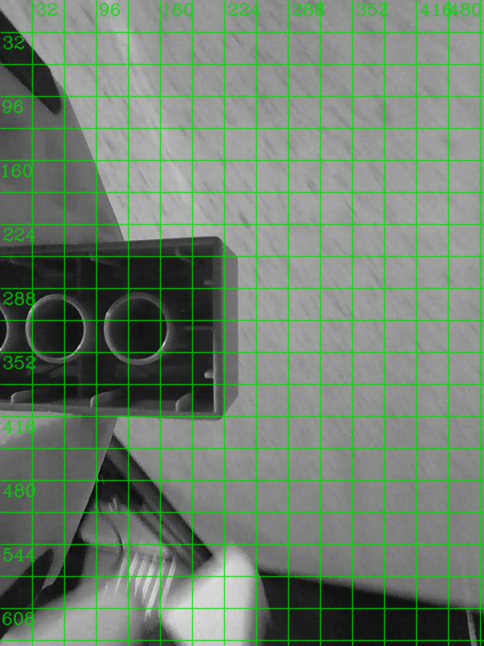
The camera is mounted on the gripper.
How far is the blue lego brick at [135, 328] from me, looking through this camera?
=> 77 mm
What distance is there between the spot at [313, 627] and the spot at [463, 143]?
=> 619 mm
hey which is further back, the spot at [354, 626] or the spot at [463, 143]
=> the spot at [354, 626]
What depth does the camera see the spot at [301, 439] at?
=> 310 mm
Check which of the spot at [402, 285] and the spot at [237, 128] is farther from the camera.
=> the spot at [402, 285]
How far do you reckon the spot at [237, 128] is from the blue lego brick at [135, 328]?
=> 118 mm
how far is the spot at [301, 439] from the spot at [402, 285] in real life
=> 163 mm
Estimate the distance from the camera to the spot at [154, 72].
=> 154 mm
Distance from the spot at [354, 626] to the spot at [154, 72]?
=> 653 mm
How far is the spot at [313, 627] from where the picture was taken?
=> 532 mm
